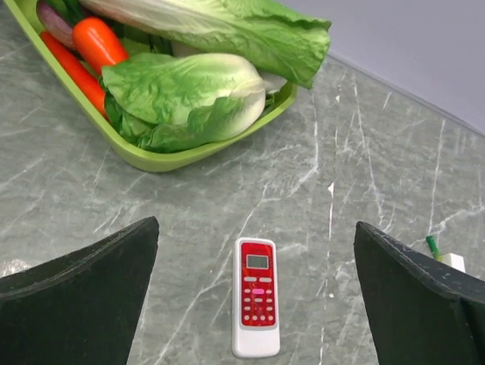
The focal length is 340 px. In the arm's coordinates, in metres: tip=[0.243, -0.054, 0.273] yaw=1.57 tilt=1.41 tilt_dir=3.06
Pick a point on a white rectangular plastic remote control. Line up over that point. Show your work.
White rectangular plastic remote control: at (256, 339)
Where the gripper would land: (155, 313)
Error right in the picture ≈ 0.107 m
Error up in the picture ≈ -0.020 m
Picture right, in the arm's axes = (cos(yaw), sin(yaw)) = (cos(1.57), sin(1.57)) = (0.001, 1.000)
Picture up, in the arm's axes = (-sin(yaw), cos(yaw)) = (-1.000, 0.001)
Move = error right · picture right + error up · picture up = 0.107 · (0.001, 1.000) + (-0.020) · (-1.000, 0.001) = (0.020, 0.107) m
Goal = tip + move = (0.243, -0.054) + (0.020, 0.107) = (0.263, 0.053) m
Length of the move = √(0.020² + 0.107²) = 0.109 m
Lined up before moving (within 0.02 m)? 0.109 ≥ 0.02, so no
